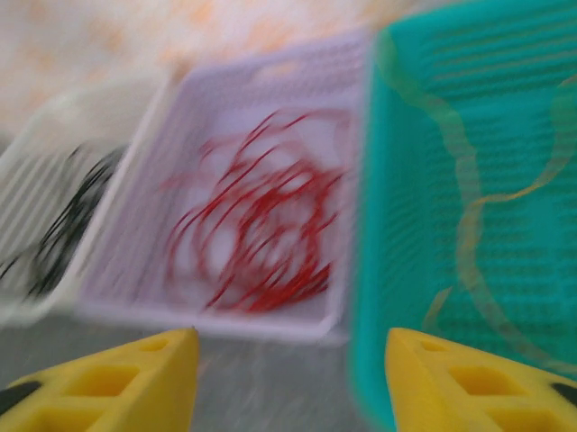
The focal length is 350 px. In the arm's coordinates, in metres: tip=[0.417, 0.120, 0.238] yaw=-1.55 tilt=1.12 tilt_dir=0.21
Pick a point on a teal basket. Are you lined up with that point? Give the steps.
Teal basket: pixel (473, 117)
Where the gripper would land, going straight down: (373, 403)
Gap right in the picture ≈ 0.127 m
Gap up in the picture ≈ 0.275 m
Picture right, in the arm's axes = (cos(yaw), sin(yaw)) = (cos(-1.55), sin(-1.55)) = (0.021, -1.000)
Picture up, in the arm's axes = (-sin(yaw), cos(yaw)) = (1.000, 0.021)
Move = gap right * picture right + gap up * picture up = 0.127 * (0.021, -1.000) + 0.275 * (1.000, 0.021) = (0.278, -0.121) m
New position = tip + move = (0.417, 0.120) + (0.278, -0.121) = (0.695, -0.001) m
Length of the move = sqrt(0.278^2 + (-0.121)^2) = 0.303 m
Lined up (within 0.02 m)? 0.303 >= 0.02, so no
